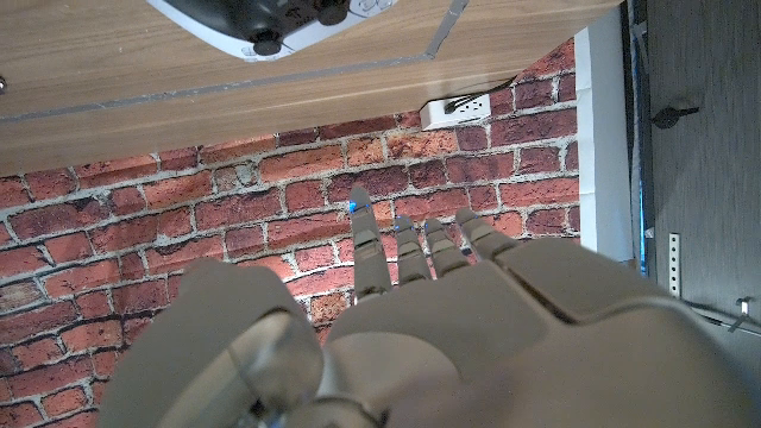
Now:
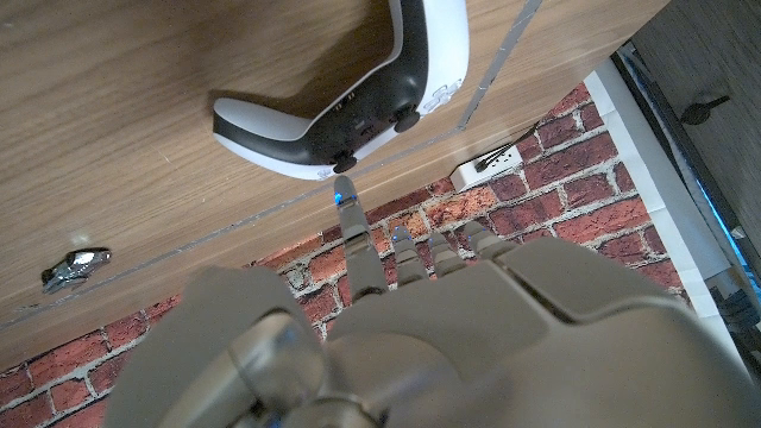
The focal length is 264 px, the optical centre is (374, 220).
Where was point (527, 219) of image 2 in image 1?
[479, 173]
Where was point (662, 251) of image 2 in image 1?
[577, 229]
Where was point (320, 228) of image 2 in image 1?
[275, 129]
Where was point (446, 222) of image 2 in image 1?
[404, 157]
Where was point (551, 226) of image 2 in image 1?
[497, 185]
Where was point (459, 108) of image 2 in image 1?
[426, 31]
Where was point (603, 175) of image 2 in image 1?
[557, 149]
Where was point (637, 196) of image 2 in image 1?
[576, 177]
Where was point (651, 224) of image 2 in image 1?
[577, 204]
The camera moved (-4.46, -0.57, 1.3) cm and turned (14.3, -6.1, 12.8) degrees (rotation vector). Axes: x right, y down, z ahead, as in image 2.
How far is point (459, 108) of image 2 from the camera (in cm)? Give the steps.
Same point in image 1: (426, 31)
Lens distortion: small, but non-square pixels can throw off triangulation
Depth by eye: about 31.4 cm
